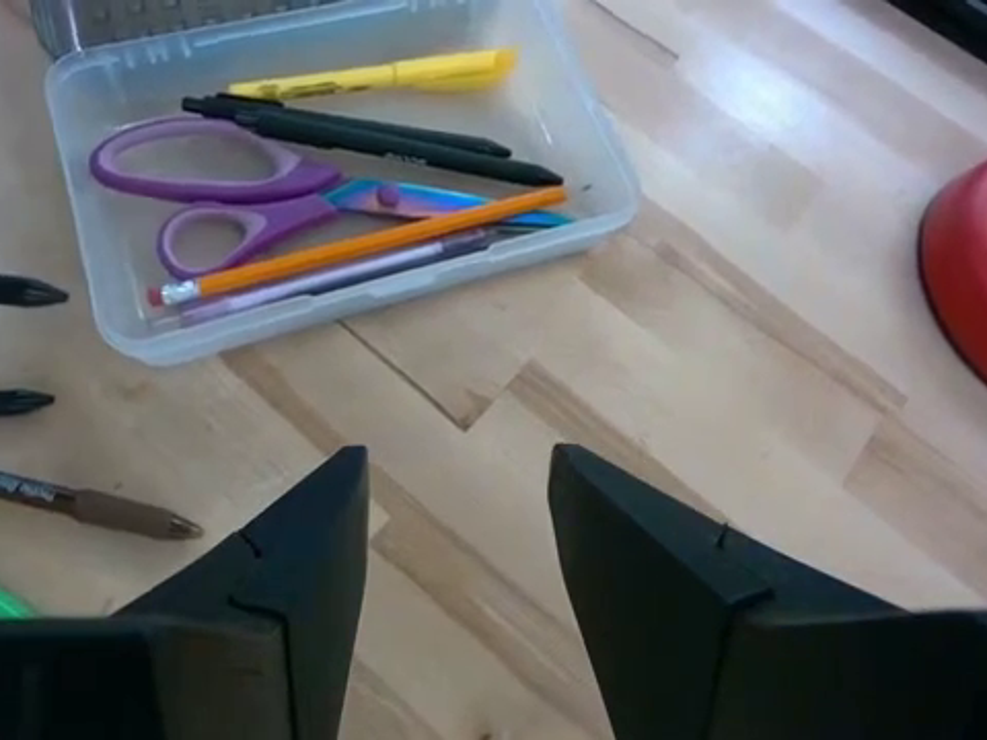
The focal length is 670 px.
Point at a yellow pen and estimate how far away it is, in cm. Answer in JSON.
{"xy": [373, 77], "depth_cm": 30.3}
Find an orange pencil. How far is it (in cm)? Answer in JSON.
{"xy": [373, 243], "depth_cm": 27.9}
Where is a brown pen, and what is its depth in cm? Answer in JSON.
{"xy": [1, 490], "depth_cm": 23.6}
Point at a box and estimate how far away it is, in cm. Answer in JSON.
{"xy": [344, 196], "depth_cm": 28.5}
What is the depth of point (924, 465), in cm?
27.8
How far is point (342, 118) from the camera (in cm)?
29.6
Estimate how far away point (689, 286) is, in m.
0.30
